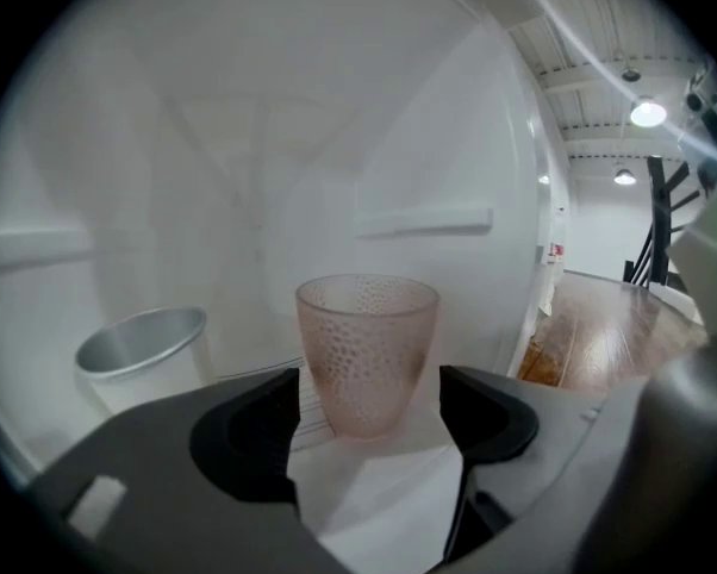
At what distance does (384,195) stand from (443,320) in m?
0.120

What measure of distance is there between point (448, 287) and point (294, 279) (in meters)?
0.147

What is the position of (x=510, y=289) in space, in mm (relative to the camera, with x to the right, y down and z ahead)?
(85, 2, 82)

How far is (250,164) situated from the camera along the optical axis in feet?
0.441

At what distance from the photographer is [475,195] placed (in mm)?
89

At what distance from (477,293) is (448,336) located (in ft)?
0.127

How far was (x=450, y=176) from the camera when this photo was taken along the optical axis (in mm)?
99

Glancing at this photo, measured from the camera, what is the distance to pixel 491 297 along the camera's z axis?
92 millimetres

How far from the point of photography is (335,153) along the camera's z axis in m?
0.165

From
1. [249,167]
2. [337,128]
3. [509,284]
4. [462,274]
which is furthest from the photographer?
[337,128]

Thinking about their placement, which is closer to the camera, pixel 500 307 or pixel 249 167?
pixel 500 307

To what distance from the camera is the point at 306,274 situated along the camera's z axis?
0.616 feet

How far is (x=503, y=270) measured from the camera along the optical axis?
84 millimetres

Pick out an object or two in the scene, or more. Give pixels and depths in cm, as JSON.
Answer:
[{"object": "cabinet", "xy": [219, 160], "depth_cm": 12.0}]

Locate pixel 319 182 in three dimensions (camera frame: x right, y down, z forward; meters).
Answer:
(-0.041, -0.108, 0.168)

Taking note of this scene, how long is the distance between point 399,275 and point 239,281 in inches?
5.92

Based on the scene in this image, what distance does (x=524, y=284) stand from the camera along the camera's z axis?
0.246 ft

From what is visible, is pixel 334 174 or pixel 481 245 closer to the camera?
pixel 481 245
